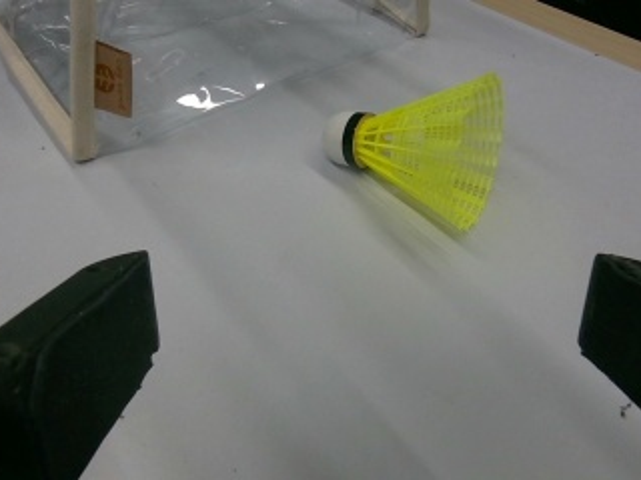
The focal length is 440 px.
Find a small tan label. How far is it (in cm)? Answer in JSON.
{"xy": [113, 61], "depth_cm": 19.7}
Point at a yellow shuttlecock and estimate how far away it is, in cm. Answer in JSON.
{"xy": [425, 145], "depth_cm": 17.4}
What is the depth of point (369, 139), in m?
0.198
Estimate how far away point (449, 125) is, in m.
0.165
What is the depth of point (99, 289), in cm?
6.2
